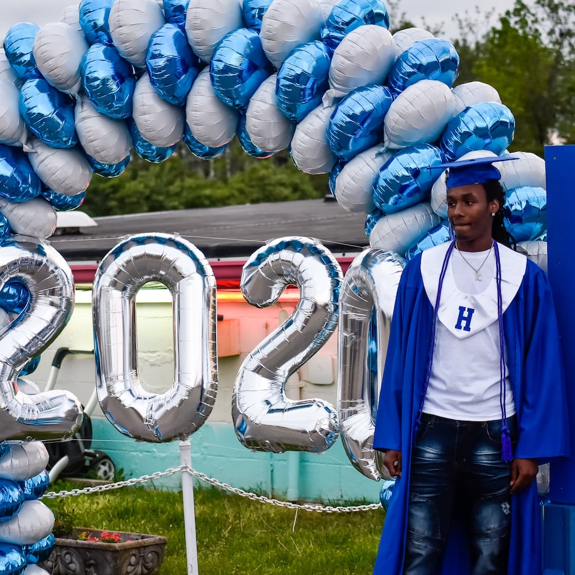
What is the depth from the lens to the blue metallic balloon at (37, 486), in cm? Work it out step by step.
Edge pixels: (47, 471), (25, 499)
Actual span across the line of sight ≈ 19.5 cm
Span in pixels = √((47 − 25)² + (499 − 471)²) = 36 px
Focal length ≈ 1030 px
Distance from the camera = focal length × actual span ÷ span in pixels = 1030 × 19.5 ÷ 36 = 557.9 cm
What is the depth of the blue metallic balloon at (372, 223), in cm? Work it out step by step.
Edge pixels: (382, 210), (365, 234)
Actual span across the line of sight ≈ 12.5 cm
Span in pixels = √((382 − 365)² + (234 − 210)²) = 29 px
Distance from the camera = focal length × actual span ÷ span in pixels = 1030 × 12.5 ÷ 29 = 444.0 cm
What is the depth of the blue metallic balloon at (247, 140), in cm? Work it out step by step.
Edge pixels: (240, 115), (273, 155)
Actual span across the line of sight ≈ 23.8 cm
Span in pixels = √((273 − 240)² + (155 − 115)²) = 52 px
Distance from the camera = focal length × actual span ÷ span in pixels = 1030 × 23.8 ÷ 52 = 471.4 cm
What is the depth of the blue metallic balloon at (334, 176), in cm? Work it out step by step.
Edge pixels: (342, 160), (331, 197)
Actual span across the line of sight ≈ 16.6 cm
Span in pixels = √((342 − 331)² + (197 − 160)²) = 39 px
Distance from the camera = focal length × actual span ÷ span in pixels = 1030 × 16.6 ÷ 39 = 438.4 cm
